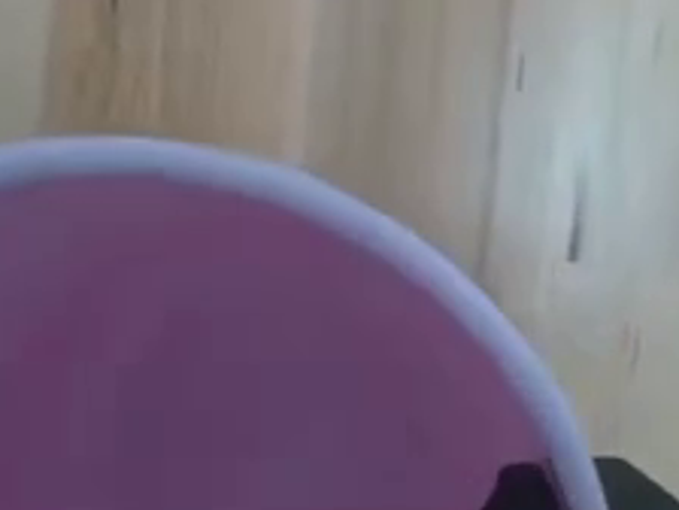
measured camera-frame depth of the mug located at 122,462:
15 cm
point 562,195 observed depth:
17 cm
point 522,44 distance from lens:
17 cm
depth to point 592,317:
17 cm
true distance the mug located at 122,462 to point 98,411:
1 cm
